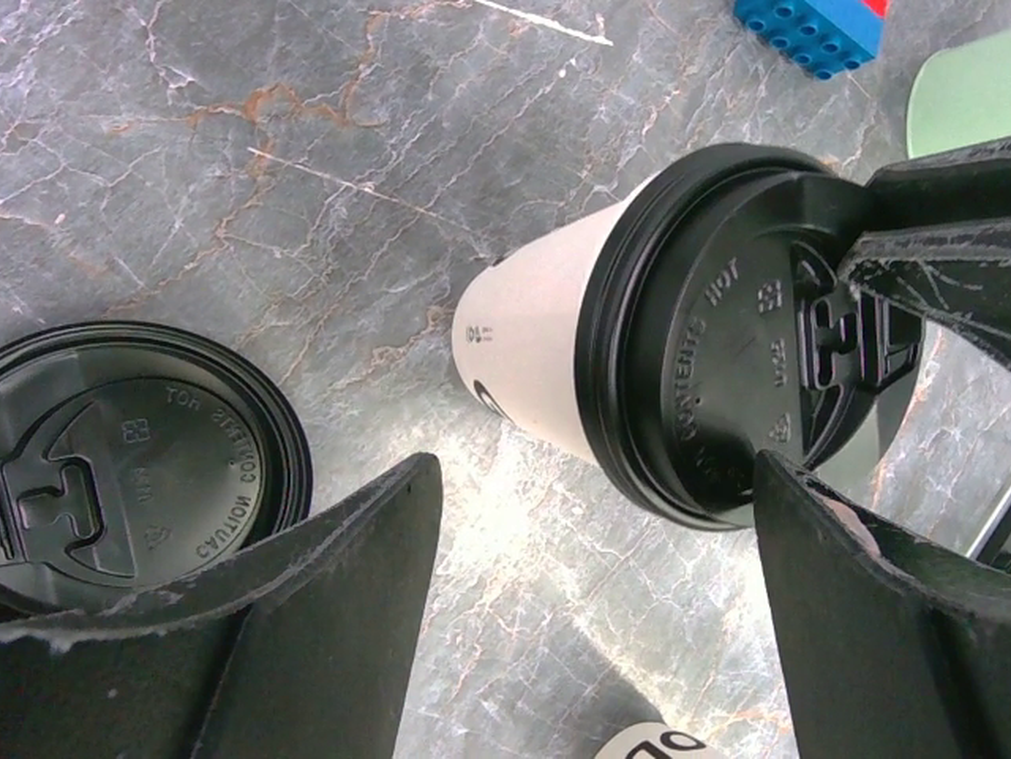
Set the gripper width for the black lid at (747, 356): how wide is it? (Unit: centimetres)
8.1 centimetres

